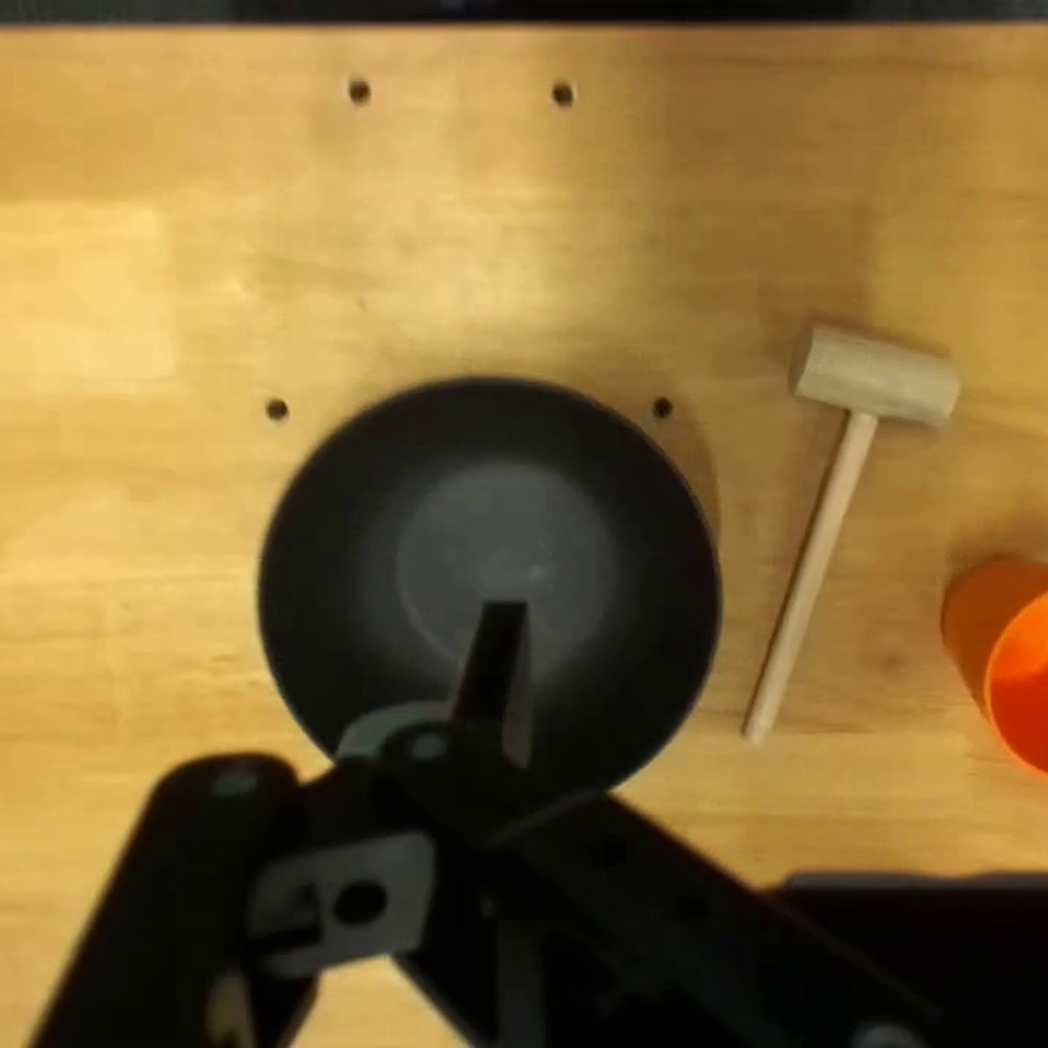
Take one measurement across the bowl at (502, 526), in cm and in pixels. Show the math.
True span ≈ 17.3 cm
Edge pixels: (266, 542), (718, 616)
Span in the image = sqrt((718 - 266)^2 + (616 - 542)^2) = 458 px
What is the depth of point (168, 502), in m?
0.449
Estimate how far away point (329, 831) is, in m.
0.110
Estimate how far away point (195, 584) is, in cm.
45.6
